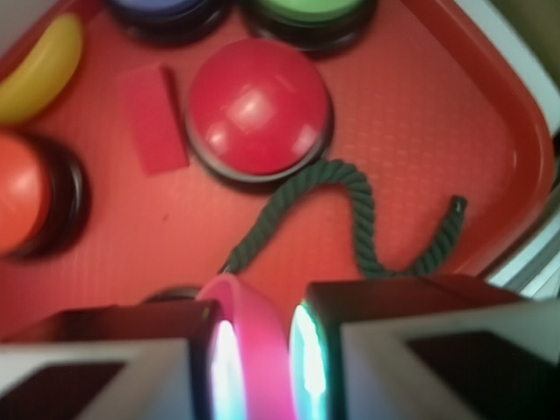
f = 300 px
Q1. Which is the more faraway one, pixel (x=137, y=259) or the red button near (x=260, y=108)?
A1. pixel (x=137, y=259)

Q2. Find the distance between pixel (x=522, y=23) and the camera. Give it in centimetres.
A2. around 19.2 cm

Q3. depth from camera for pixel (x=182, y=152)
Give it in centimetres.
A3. around 18.2 cm

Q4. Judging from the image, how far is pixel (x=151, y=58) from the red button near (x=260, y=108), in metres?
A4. around 0.095 m

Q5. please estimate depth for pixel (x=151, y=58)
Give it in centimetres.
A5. around 18.8 cm

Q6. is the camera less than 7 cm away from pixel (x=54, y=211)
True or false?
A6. false

